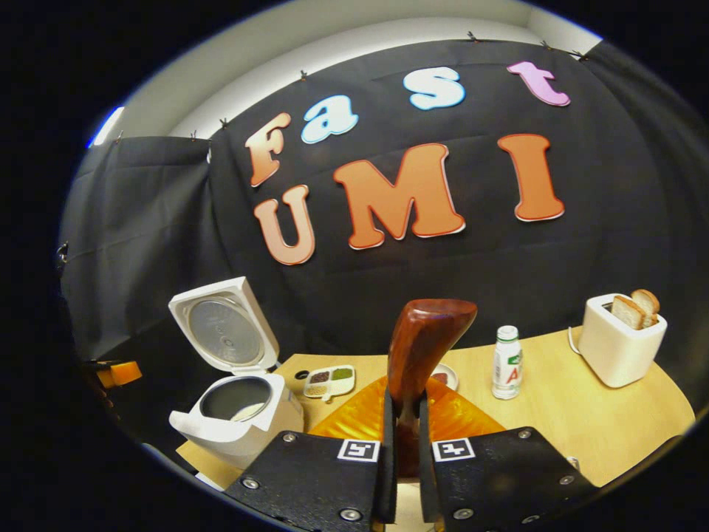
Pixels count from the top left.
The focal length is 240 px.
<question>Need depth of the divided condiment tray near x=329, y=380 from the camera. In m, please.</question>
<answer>0.637 m</answer>
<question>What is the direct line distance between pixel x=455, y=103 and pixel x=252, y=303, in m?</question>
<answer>0.814 m</answer>
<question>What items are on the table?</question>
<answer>Rice cooker, divided tray, small plate, bottle, toaster with bread</answer>
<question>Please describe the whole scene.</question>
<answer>A gripper holds a glossy brown wooden object above a light wooden table with kitchen items on it. Behind the table hangs a black cloth decorated with large colourful letters. The view is round and curved, as if through a fisheye lens.</answer>
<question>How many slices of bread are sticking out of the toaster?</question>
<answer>There are two slices of bread sticking out of the toaster.</answer>
